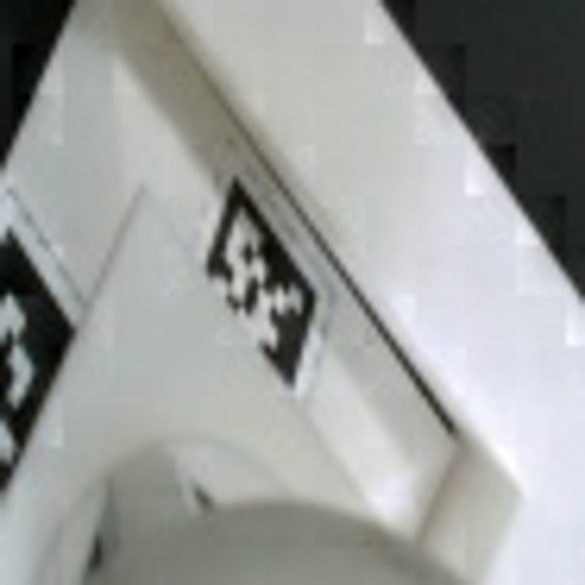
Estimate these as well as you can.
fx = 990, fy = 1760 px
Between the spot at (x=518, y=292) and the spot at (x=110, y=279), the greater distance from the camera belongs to the spot at (x=518, y=292).
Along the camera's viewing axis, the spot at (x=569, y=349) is 17.8cm out.
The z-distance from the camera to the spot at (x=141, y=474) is 12.1cm.
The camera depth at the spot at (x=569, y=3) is 20.4cm.
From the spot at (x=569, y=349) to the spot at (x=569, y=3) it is 4.6cm.
